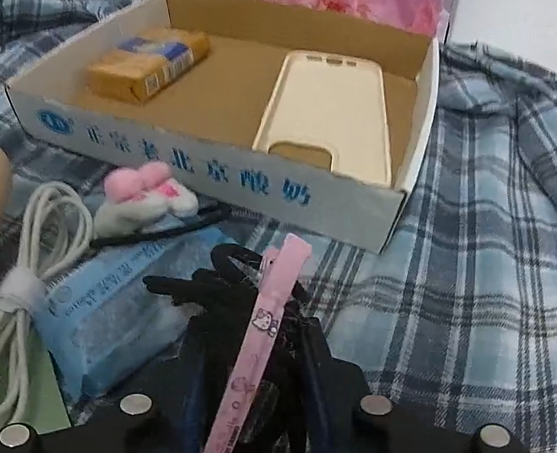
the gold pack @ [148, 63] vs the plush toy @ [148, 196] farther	gold pack
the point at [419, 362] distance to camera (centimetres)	13.9
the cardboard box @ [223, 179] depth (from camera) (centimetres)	17.8
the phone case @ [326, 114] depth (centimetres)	24.1
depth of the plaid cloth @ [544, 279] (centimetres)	16.5
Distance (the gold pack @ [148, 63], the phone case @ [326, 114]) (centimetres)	12.3
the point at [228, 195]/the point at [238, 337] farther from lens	point at [228, 195]
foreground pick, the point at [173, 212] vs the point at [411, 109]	point at [173, 212]
